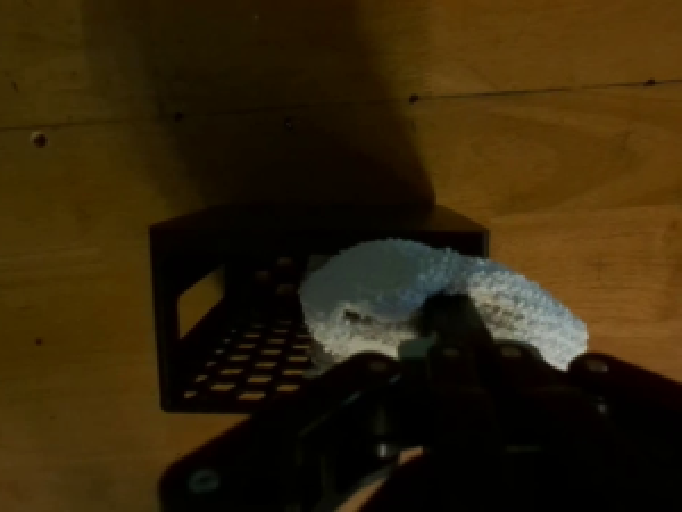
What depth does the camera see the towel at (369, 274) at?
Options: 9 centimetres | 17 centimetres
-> 17 centimetres
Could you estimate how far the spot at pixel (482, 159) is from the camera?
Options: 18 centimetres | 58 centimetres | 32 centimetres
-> 32 centimetres
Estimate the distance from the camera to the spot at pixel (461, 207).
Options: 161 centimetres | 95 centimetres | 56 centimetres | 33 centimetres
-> 33 centimetres
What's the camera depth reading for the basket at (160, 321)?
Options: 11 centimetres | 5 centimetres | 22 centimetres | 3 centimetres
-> 22 centimetres
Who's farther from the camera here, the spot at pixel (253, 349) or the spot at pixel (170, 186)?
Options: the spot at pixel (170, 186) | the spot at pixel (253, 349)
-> the spot at pixel (170, 186)
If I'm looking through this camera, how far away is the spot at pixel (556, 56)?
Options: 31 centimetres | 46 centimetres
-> 31 centimetres
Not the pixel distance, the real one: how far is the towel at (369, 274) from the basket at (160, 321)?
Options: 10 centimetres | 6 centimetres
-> 10 centimetres
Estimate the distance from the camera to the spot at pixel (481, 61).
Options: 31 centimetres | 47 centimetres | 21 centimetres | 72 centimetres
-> 31 centimetres
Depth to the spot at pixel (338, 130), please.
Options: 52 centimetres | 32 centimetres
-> 32 centimetres
